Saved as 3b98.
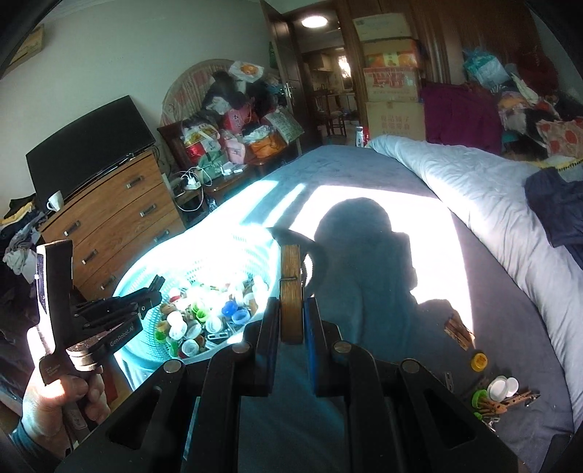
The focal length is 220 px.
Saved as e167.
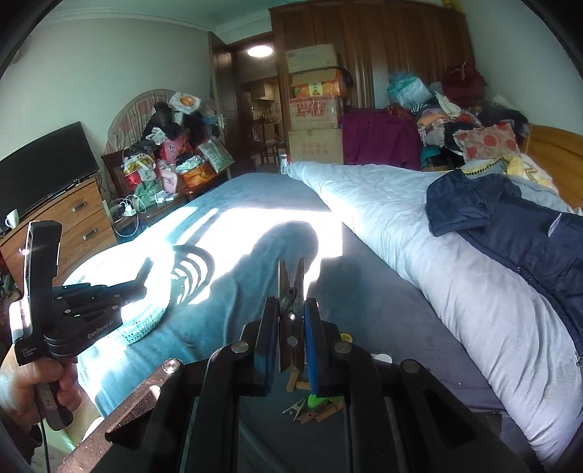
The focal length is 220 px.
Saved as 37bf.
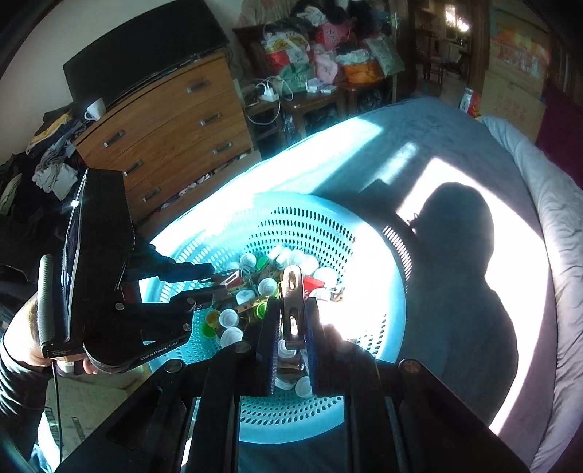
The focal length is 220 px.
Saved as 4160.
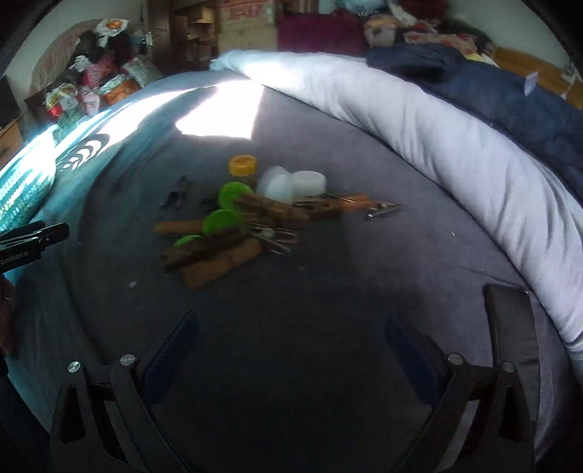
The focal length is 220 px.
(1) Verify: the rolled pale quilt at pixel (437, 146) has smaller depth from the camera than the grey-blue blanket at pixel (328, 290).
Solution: nope
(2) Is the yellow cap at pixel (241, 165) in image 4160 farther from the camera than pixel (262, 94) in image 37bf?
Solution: nope
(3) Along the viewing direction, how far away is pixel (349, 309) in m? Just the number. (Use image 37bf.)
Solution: 0.301
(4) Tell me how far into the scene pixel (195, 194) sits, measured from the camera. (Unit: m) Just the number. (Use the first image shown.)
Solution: 1.361
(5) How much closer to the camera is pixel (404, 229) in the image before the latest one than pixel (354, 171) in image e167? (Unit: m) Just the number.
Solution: 0.649
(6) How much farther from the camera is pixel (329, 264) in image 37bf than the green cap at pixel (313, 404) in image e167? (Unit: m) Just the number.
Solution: 0.085
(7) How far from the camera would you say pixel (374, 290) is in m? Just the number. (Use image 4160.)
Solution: 0.144
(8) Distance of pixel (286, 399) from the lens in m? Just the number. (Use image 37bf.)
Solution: 0.241
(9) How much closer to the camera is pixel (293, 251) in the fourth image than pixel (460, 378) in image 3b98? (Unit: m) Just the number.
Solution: 0.061
